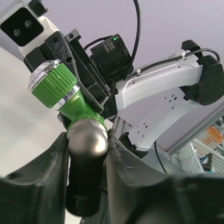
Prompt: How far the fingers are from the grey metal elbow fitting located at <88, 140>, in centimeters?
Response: 2.9 cm, roughly.

